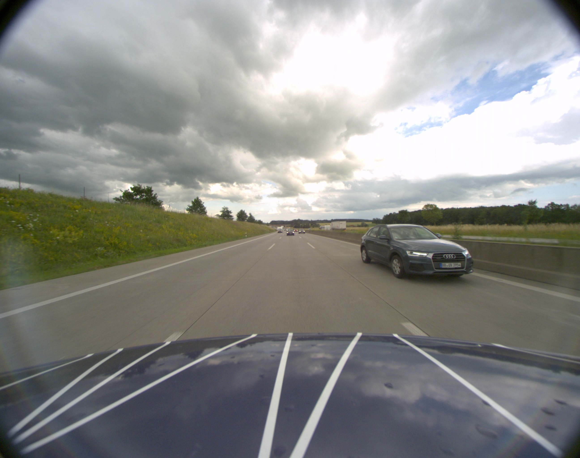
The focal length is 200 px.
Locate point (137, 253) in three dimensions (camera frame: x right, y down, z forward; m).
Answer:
(-11.69, 1.67, 15.48)

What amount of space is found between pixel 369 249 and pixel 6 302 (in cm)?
1125

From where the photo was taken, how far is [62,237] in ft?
40.8

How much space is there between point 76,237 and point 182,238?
11129 millimetres

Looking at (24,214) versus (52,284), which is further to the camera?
(24,214)

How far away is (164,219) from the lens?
2804 centimetres

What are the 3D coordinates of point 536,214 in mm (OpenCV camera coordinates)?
(37914, -2664, 31467)

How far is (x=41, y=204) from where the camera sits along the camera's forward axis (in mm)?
15008

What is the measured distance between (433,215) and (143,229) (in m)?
60.9

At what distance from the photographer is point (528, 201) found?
32615 millimetres

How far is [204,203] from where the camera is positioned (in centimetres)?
6105

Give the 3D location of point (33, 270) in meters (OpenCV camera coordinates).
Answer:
(-11.87, 1.80, 9.39)

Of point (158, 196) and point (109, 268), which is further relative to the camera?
point (158, 196)

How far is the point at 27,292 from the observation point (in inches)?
243

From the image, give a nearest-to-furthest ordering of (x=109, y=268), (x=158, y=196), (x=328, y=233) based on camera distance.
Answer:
(x=109, y=268)
(x=328, y=233)
(x=158, y=196)

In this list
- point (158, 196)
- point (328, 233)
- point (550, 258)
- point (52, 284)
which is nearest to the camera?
point (550, 258)

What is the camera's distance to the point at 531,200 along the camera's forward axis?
32.0 meters

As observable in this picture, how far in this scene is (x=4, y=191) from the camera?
14.3m

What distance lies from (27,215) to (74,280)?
11024mm

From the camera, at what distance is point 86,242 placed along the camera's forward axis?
528 inches

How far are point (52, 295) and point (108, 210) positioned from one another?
20214 millimetres

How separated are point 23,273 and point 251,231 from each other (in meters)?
59.9
